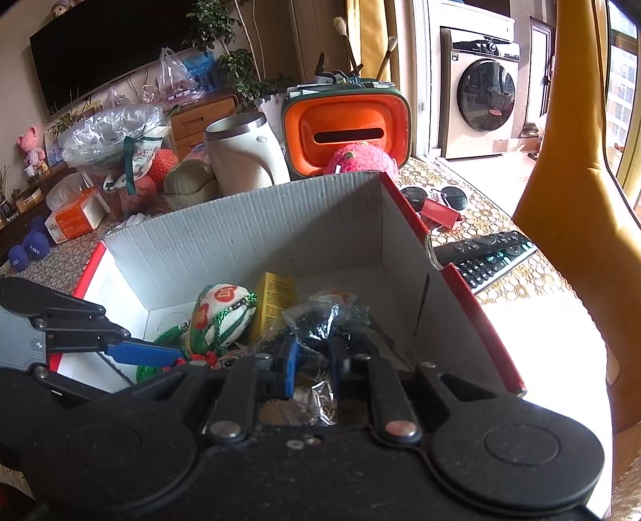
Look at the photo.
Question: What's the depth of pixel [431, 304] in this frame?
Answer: Pixel [431, 304] sits about 19.3 cm away.

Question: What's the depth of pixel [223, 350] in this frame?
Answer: Pixel [223, 350] sits about 22.0 cm away.

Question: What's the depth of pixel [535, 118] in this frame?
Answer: Pixel [535, 118] sits about 163.4 cm away.

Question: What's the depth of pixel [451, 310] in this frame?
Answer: Pixel [451, 310] sits about 16.2 cm away.

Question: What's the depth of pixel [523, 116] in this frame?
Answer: Pixel [523, 116] sits about 157.9 cm away.

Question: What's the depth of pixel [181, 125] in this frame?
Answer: Pixel [181, 125] sits about 138.3 cm away.

